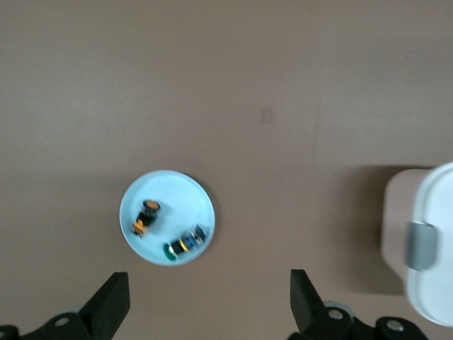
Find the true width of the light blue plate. about 7.3 inches
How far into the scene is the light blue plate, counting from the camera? about 21.1 inches
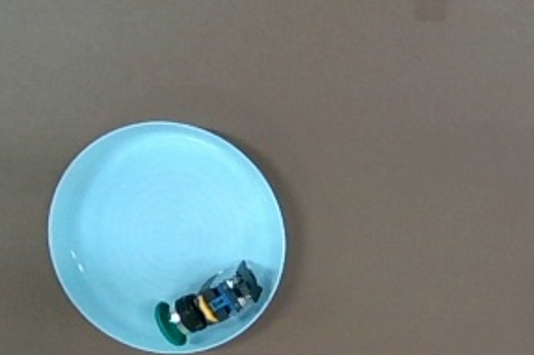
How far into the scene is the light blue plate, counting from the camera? about 22.4 inches
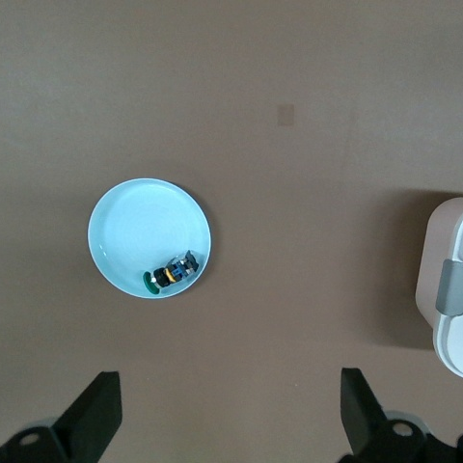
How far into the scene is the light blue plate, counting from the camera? about 22.4 inches
